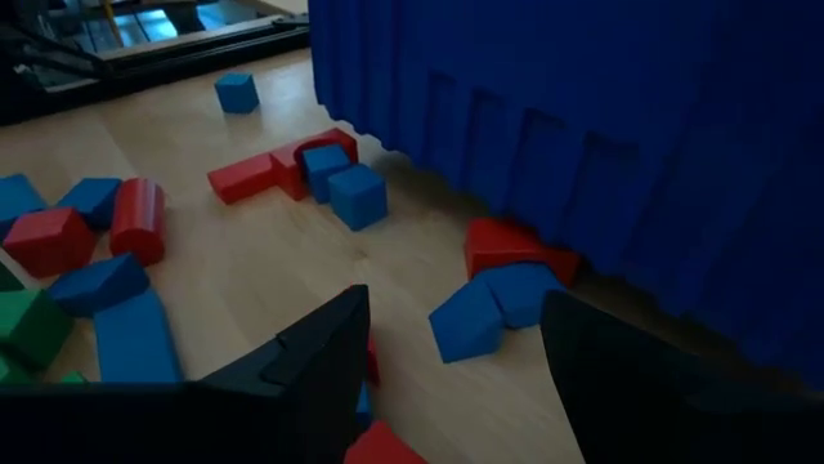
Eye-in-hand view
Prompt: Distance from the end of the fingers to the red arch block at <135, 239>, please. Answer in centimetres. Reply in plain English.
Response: Distance is 23.1 centimetres.

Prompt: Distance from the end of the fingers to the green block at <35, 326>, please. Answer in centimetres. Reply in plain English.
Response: Distance is 22.1 centimetres.

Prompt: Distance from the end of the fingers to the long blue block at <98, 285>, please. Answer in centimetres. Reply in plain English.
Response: Distance is 21.3 centimetres.

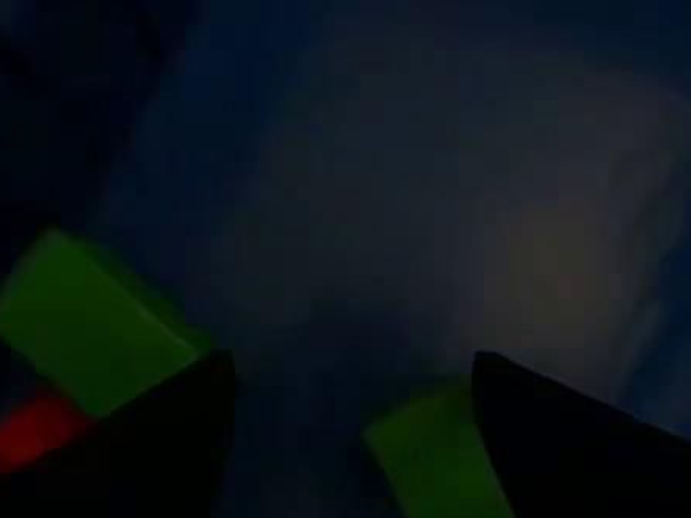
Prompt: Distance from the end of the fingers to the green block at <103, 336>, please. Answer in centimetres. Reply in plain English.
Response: Distance is 6.1 centimetres.

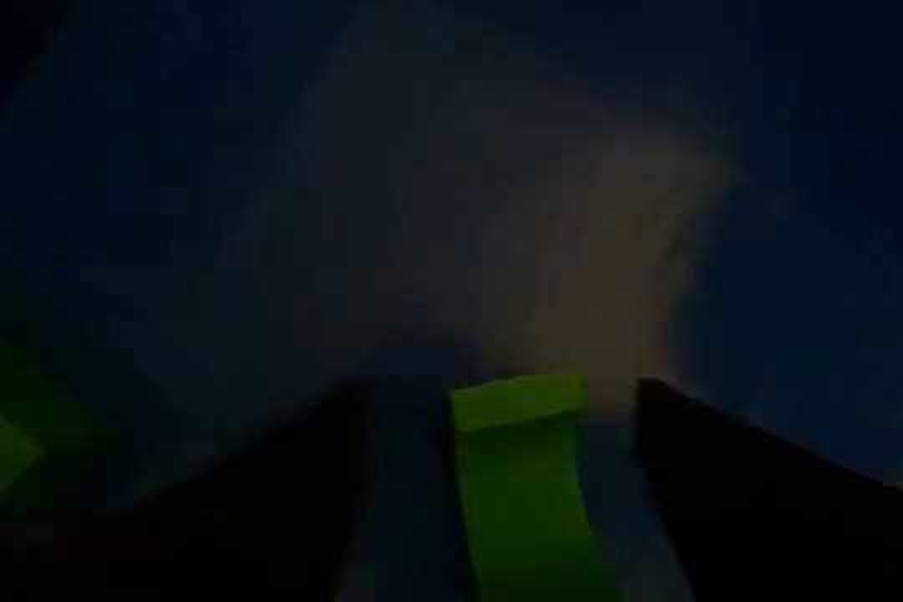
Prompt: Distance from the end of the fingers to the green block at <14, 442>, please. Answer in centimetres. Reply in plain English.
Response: Distance is 9.6 centimetres.

